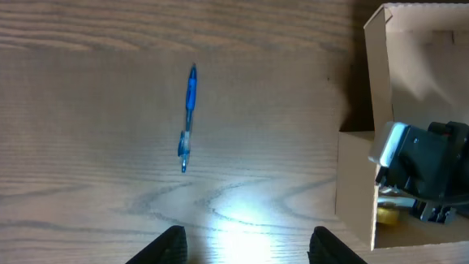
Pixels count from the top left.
How close are the fingertips to the blue pen, distance-wise, in cm?
The gap is 28.6 cm.

